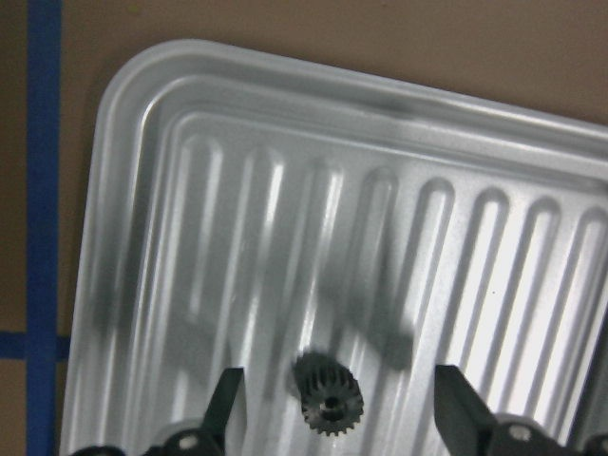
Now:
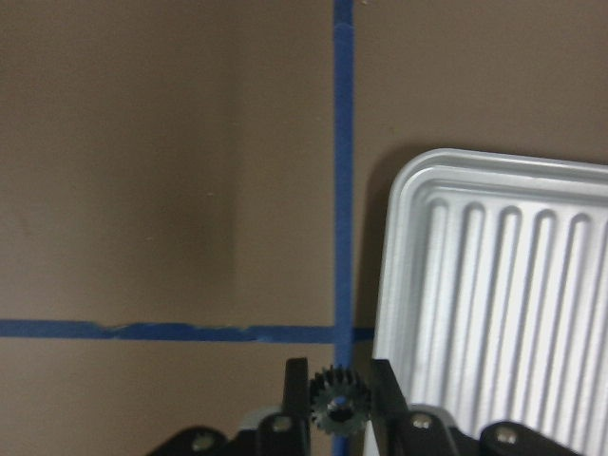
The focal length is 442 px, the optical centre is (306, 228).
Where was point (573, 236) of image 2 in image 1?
[425, 212]
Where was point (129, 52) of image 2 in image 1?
out of view
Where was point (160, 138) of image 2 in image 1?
out of view
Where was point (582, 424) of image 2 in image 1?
out of view
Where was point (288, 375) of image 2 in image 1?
on the gripper
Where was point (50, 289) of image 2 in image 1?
out of view
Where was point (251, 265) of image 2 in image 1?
out of view
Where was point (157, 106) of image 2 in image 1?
out of view
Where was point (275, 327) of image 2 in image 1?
out of view
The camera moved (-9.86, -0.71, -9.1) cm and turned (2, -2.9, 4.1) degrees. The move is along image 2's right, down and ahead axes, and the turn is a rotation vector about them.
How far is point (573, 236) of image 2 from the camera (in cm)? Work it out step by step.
In image 1: (425, 212)
Lens distortion: small
Corrected for the turn = (425, 212) rotated by (-2, 2.9, -4.1) degrees = (448, 218)
Shift in x = 448 - 573 = -125 px
Pixels from centre = 448 - 306 = 142 px
Depth = (focal length * move right - pixels from centre * move ahead) / shift = (442 * (-9.86) - 142 * (-9.1)) / (-125) = (-4358.12 - (-1292.2)) / (-125) = -3065.92 / (-125) = 24.5 cm
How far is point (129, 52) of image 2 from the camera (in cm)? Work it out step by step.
In image 1: out of view, so can't triangulate
Depth ≈ 21.8 cm
